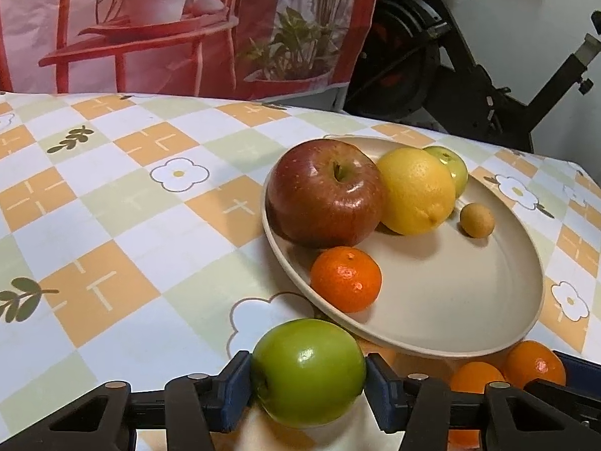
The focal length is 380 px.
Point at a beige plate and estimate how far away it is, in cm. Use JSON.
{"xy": [440, 314], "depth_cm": 21.4}
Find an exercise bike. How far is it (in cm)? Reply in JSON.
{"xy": [458, 91], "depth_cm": 104.3}
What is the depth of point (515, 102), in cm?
90.7
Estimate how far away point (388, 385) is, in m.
0.11
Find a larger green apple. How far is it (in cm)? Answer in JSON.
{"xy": [309, 372], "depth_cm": 12.6}
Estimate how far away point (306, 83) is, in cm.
105.0
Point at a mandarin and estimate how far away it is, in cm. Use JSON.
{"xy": [347, 279], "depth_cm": 18.4}
